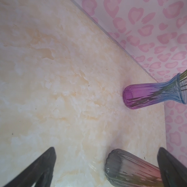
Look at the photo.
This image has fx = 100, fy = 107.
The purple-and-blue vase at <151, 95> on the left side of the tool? No.
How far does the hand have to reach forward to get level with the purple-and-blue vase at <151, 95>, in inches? 11.7 in.
